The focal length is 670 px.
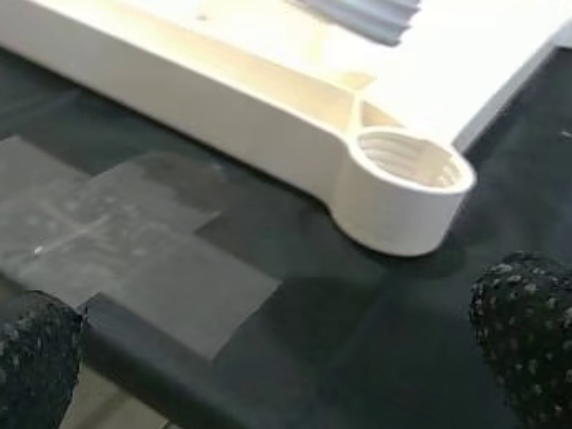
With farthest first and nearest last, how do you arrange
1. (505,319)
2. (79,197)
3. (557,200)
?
(557,200), (79,197), (505,319)

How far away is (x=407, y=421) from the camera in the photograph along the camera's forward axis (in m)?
0.219

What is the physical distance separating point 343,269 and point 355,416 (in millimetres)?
76

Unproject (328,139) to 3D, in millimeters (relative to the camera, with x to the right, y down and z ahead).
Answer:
(19, -33, 304)

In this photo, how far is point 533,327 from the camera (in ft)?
0.285

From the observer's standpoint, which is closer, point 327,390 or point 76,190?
point 327,390

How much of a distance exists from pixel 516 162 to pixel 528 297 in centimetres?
33.8

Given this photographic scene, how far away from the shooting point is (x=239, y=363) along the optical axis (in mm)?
221

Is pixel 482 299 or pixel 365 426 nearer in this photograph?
pixel 482 299

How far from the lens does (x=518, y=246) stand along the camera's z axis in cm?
31.9

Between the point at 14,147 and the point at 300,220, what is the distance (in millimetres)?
134

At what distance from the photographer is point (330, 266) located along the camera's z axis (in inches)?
10.96

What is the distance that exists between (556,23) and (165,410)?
1.653ft

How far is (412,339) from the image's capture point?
0.252 meters

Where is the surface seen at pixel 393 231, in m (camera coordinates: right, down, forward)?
(0.044, 0.007, 0.281)

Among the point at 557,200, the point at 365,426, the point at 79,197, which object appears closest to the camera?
the point at 365,426

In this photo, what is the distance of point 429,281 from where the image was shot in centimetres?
28.3

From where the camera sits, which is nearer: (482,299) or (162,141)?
(482,299)

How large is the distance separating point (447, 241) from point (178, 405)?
0.512ft

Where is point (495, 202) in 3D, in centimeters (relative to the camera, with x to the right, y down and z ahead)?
(10.7, -0.6, 35.6)

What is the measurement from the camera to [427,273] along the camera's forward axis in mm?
289

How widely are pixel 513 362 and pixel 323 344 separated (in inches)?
5.87

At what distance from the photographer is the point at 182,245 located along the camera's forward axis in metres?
0.269
